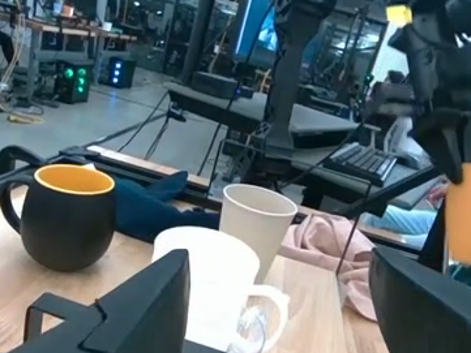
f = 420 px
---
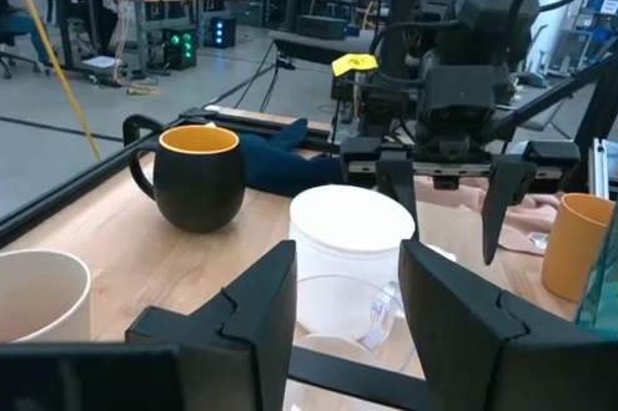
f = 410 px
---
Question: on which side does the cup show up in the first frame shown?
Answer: left

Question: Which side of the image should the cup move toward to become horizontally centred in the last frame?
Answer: left

